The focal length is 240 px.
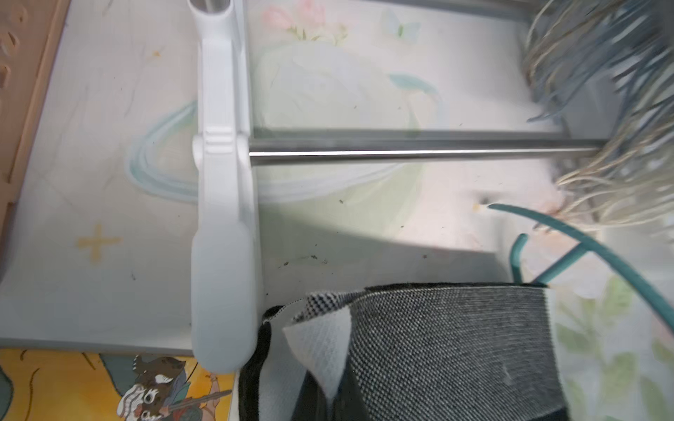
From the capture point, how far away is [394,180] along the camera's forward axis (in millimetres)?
211

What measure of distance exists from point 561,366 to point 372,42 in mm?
330

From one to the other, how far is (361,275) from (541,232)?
19.3 cm

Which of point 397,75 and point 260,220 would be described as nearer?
point 260,220

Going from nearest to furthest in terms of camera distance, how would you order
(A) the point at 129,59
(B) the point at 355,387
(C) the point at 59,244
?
(B) the point at 355,387 → (C) the point at 59,244 → (A) the point at 129,59

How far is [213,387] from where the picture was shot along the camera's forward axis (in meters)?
0.146

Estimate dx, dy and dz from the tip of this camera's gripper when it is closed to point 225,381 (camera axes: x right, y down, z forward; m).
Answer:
(-0.065, 0.041, 0.053)

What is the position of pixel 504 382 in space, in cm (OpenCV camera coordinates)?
(10.2, 8.5, 13.6)

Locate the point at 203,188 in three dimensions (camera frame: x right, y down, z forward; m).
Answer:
(-0.073, -0.020, 0.136)

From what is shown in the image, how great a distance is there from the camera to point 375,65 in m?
0.236

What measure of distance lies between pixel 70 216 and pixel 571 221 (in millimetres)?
428

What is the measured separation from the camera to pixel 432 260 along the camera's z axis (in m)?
0.203

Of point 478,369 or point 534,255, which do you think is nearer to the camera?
point 478,369

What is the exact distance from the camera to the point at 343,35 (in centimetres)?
23.4

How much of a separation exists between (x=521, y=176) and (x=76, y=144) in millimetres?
383

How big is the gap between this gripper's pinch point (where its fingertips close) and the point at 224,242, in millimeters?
79

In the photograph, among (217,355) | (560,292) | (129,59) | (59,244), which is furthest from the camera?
(560,292)

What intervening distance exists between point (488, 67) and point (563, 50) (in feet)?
0.202

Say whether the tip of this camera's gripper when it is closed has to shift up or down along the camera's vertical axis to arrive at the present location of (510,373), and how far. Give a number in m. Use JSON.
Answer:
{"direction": "down", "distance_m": 0.031}

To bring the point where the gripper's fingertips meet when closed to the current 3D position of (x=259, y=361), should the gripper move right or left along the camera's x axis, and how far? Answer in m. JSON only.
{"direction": "left", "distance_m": 0.037}

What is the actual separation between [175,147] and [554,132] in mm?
384

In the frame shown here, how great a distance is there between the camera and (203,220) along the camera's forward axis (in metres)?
0.131

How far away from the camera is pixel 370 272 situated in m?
0.189

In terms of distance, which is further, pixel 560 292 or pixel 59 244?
pixel 560 292

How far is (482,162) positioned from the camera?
236mm

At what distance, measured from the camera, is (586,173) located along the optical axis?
221 mm

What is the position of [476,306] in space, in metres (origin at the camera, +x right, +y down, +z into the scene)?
(0.090, 0.046, 0.145)
